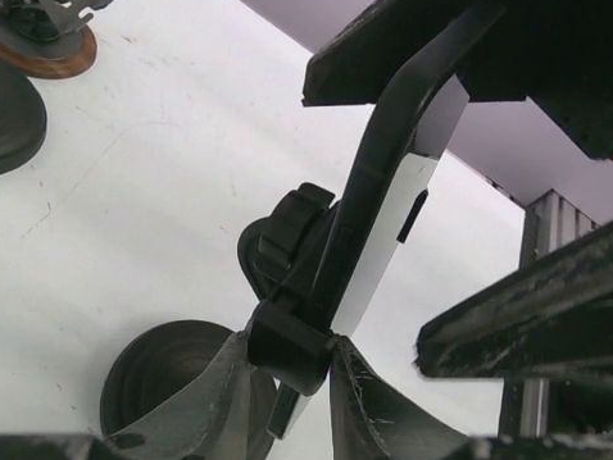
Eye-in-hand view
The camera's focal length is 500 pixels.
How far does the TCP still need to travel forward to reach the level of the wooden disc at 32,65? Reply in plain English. For the fingertips to be even with the wooden disc at 32,65, the arm must advance 0.292 m.
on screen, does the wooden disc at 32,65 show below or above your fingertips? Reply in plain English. The wooden disc at 32,65 appears above the fingertips in the image.
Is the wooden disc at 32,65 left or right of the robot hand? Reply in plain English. Measured against the claw, the wooden disc at 32,65 lies left.
